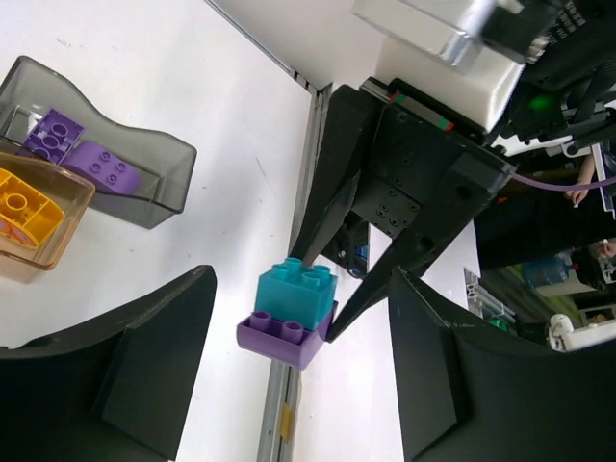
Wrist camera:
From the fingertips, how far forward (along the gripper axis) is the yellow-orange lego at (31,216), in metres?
Around 0.110 metres
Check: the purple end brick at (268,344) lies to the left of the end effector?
Yes
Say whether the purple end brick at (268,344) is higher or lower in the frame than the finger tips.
Lower
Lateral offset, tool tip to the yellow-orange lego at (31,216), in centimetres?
Left: 20.8 centimetres
